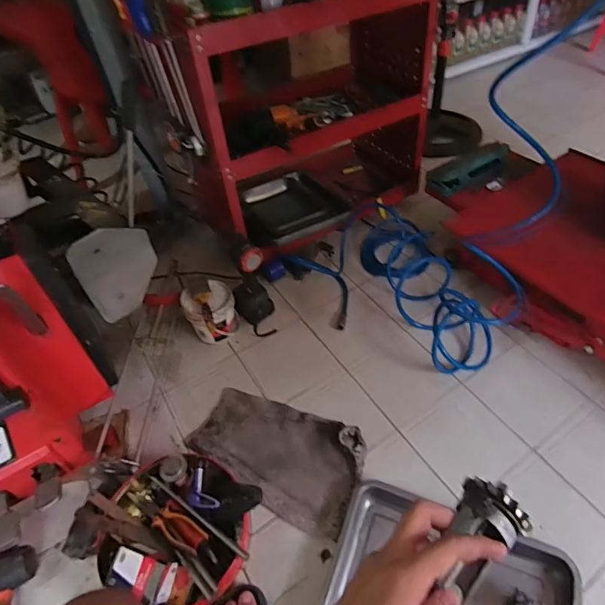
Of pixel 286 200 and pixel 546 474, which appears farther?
pixel 286 200

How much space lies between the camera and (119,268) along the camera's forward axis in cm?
96.4

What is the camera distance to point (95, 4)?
1.027 meters

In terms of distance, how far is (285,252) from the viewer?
4.197ft

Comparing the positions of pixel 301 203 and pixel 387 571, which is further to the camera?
pixel 301 203

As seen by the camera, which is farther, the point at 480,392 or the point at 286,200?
the point at 286,200

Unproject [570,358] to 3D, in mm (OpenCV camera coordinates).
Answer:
(643, 132, 1053)

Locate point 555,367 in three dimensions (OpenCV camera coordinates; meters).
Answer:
(0.610, 0.155, 1.062)

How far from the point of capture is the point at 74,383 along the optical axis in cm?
99.9

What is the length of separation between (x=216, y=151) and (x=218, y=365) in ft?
1.732

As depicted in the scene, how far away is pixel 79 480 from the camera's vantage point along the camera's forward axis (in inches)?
38.01

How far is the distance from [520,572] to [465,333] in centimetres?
49.4

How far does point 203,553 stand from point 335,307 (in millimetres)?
640

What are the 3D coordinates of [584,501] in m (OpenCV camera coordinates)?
(0.535, 0.373, 0.854)

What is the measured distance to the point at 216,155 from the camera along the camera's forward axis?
3.389 ft

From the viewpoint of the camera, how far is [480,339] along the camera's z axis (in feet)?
3.535

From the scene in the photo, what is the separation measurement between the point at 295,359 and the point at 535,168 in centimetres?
86.8

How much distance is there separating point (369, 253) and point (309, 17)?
0.654m

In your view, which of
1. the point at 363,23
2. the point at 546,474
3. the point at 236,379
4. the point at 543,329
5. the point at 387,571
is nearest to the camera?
the point at 387,571

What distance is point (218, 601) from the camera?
0.804m

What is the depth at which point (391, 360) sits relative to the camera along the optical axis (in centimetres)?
110.9

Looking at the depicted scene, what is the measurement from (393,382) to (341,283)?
33.0 centimetres

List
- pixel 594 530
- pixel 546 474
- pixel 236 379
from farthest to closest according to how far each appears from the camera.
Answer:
pixel 236 379, pixel 546 474, pixel 594 530
